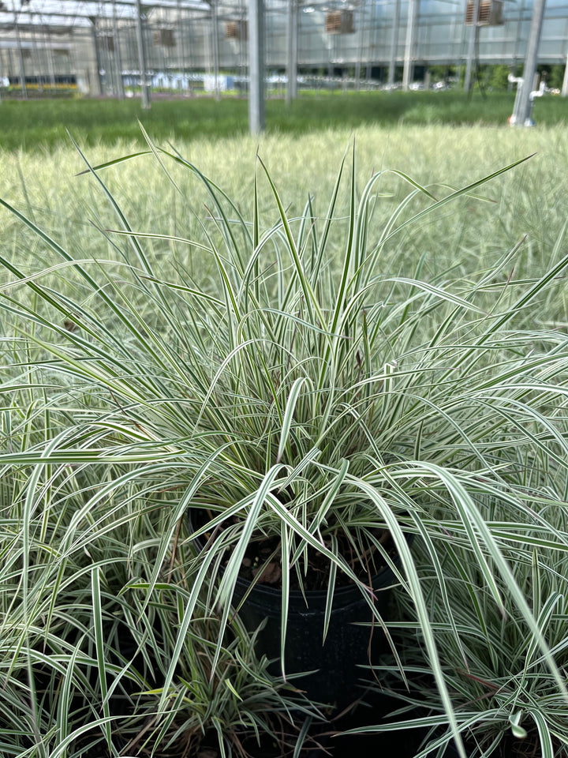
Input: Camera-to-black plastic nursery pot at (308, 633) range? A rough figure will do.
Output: 57 cm.
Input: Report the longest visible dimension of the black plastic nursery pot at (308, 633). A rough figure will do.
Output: 16 cm.
